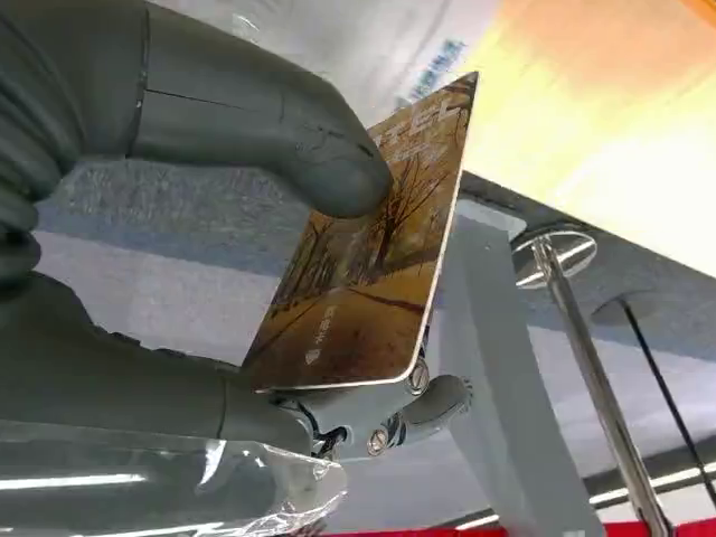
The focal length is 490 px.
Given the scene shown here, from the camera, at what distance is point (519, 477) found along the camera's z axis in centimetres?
101.0

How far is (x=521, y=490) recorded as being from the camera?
0.991 meters

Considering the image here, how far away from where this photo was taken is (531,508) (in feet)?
3.176

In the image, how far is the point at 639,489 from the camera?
1226 millimetres

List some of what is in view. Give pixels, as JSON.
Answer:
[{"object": "card", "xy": [367, 247]}]
